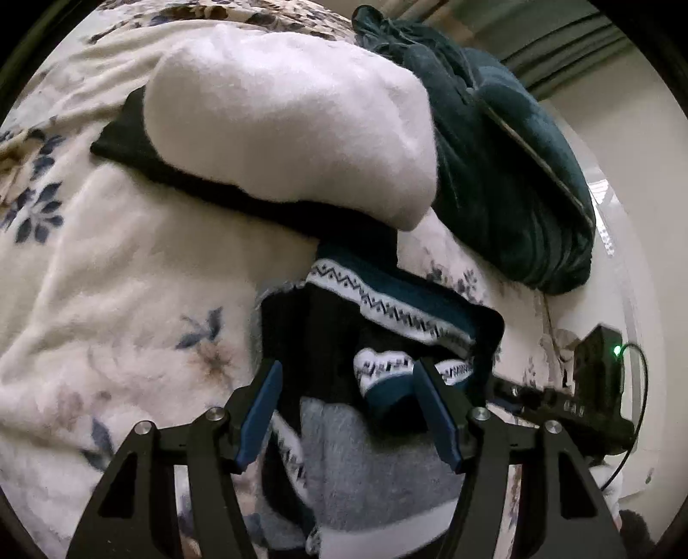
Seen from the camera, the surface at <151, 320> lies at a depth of thirteen centimetres.
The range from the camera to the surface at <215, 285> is seventeen centimetres.
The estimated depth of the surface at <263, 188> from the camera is seventeen centimetres.
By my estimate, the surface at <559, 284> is sixty-five centimetres from the camera.
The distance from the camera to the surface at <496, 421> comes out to seven centimetres.
